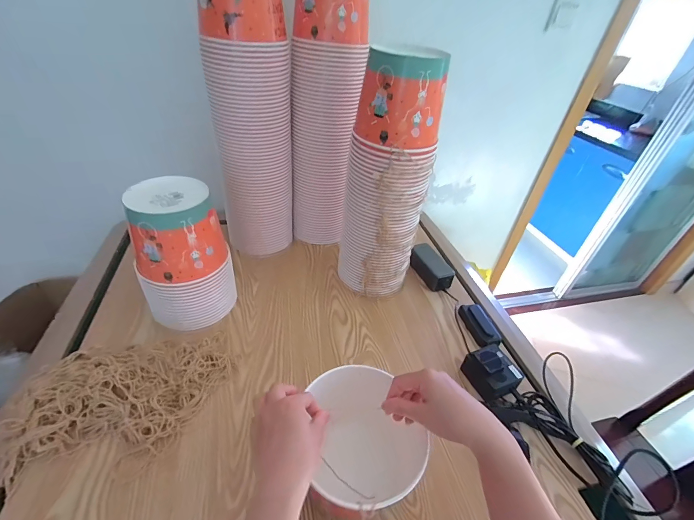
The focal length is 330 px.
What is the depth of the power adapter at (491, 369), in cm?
59.8
